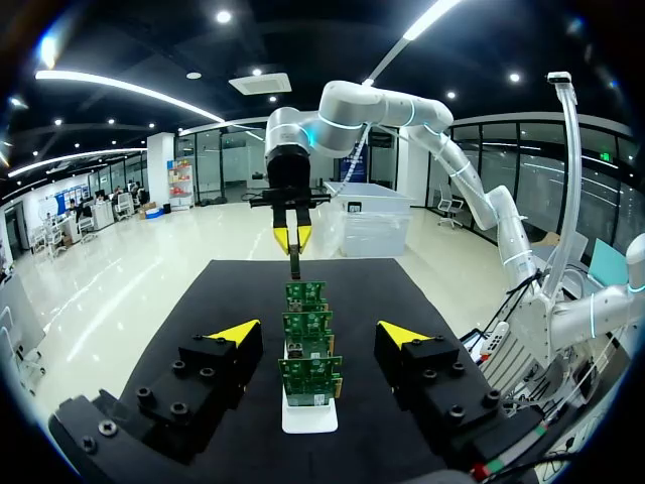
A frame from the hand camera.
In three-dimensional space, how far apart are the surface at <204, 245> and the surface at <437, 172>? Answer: 5.56 meters
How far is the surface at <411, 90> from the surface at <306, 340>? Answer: 4.26 meters
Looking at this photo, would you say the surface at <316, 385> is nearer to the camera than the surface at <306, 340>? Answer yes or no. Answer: Yes
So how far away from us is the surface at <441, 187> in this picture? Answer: 4.50 meters
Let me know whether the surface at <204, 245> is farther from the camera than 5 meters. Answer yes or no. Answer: No
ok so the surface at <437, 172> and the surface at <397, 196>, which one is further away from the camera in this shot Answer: The surface at <437, 172>
